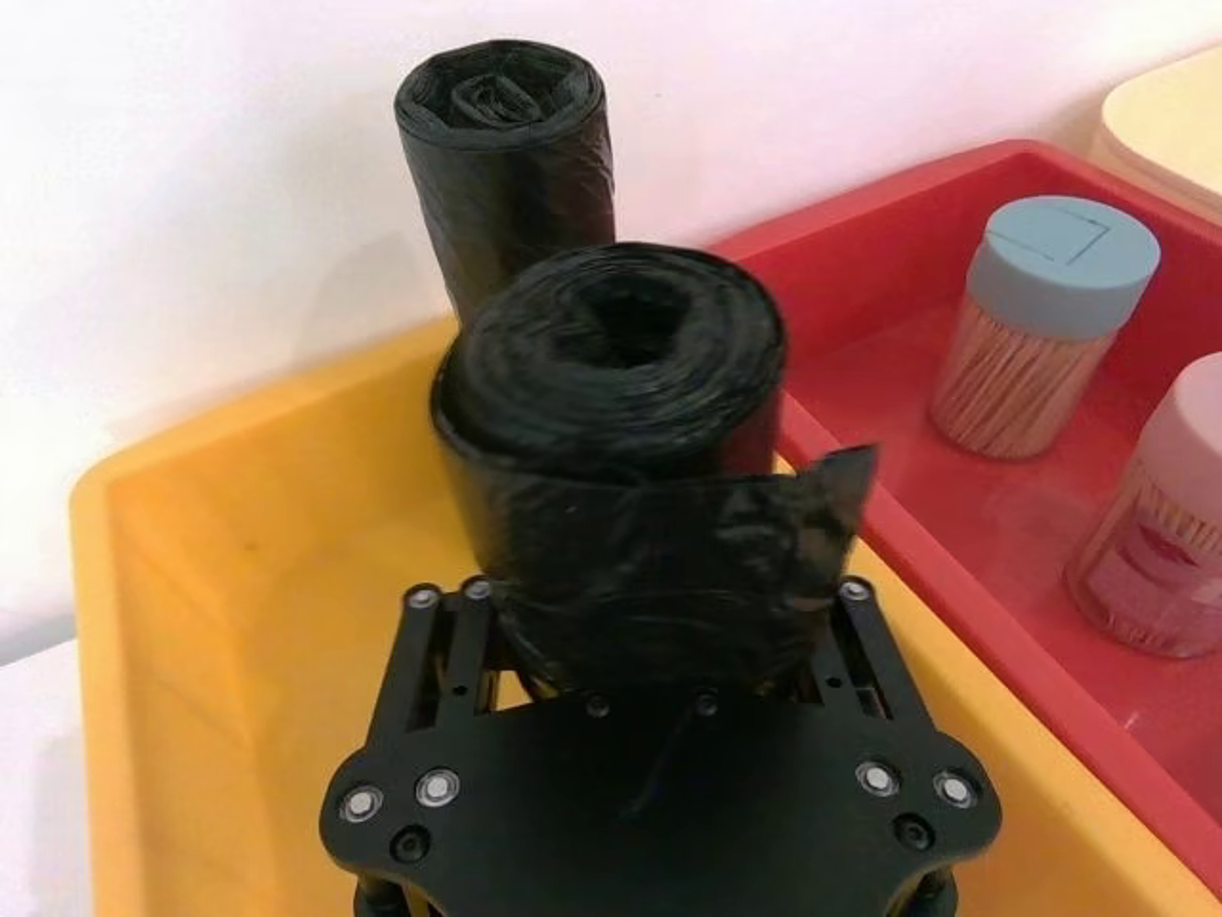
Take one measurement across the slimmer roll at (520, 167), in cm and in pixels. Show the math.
Real size ≈ 4.2 cm
Endpoints: (419, 197), (609, 141)
Apparent size = √((609 − 419)² + (197 − 141)²) = 198 px
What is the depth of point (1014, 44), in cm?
29.2
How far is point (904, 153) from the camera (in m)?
0.30
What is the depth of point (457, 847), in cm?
9.6
